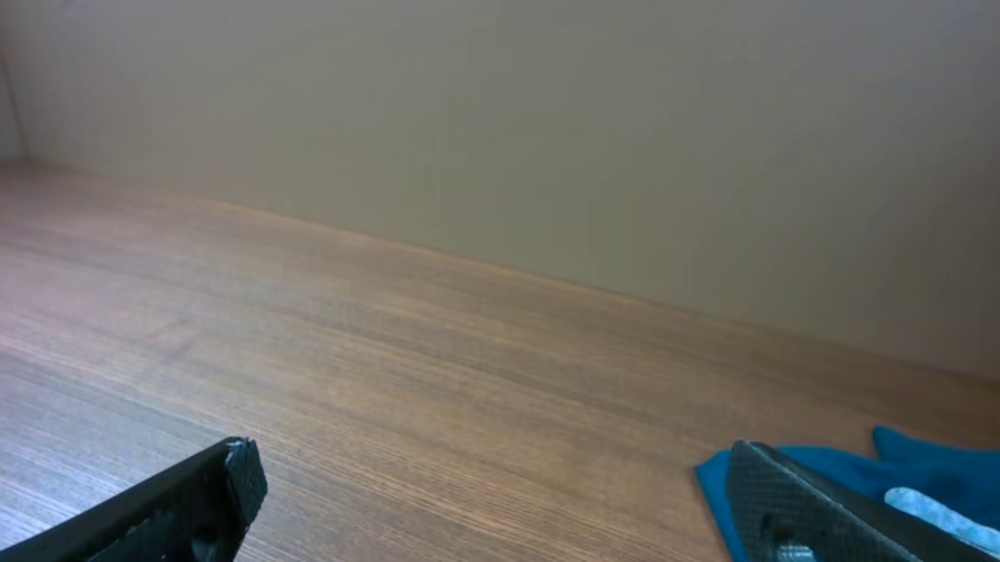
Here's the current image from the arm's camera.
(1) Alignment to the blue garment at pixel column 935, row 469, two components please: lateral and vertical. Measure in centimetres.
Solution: Right 32.1 cm; down 20.9 cm
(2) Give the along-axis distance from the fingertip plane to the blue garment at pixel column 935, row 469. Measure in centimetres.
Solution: 20.8 cm
